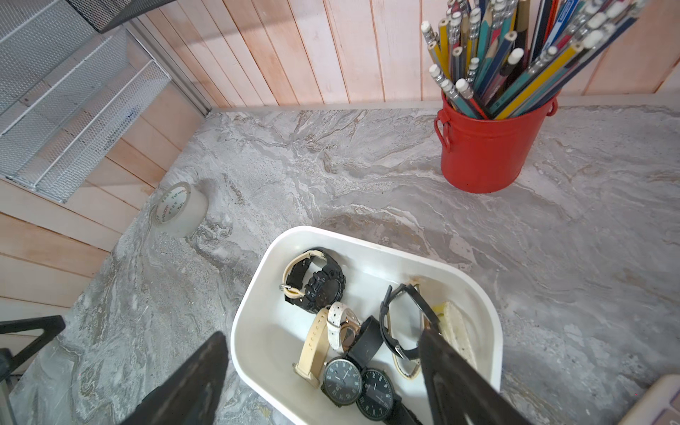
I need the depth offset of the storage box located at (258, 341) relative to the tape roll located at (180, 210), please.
-6.4 inches
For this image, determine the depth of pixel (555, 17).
7.9 inches
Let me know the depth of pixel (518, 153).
9.8 inches
